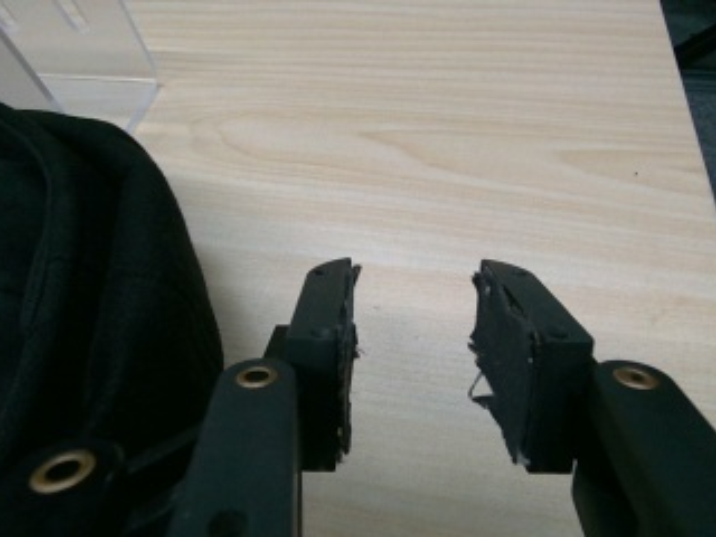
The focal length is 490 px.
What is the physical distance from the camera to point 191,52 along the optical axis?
10.74 inches

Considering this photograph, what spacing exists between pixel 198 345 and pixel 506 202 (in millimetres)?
134

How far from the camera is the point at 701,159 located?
0.642 feet

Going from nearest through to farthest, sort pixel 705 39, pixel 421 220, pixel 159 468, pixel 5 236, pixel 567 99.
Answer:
pixel 159 468
pixel 5 236
pixel 421 220
pixel 567 99
pixel 705 39

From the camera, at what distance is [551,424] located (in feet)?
0.24

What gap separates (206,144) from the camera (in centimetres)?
23.0

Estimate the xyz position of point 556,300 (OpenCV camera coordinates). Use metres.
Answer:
(0.035, 0.006, 0.084)

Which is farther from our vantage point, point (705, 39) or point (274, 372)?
point (705, 39)

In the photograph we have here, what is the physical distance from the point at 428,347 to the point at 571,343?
9.5cm

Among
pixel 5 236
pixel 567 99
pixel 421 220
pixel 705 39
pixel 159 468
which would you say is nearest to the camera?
pixel 159 468

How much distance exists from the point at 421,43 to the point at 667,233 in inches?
6.16

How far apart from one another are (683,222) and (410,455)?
0.14m

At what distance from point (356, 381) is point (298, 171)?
10.0cm

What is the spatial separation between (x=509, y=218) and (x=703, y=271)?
70 millimetres

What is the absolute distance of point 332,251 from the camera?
189 mm

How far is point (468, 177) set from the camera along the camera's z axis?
0.20 metres

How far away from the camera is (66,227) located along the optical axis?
11.1 cm

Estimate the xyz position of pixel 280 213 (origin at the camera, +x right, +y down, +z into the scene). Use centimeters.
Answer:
(-3.2, -2.3, 20.2)

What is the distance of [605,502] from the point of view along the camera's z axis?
0.210 feet

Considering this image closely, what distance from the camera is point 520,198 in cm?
19.5

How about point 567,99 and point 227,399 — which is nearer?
point 227,399

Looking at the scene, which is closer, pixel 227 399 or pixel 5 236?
pixel 227 399

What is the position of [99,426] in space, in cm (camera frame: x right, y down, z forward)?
(-4.8, 2.9, 9.2)
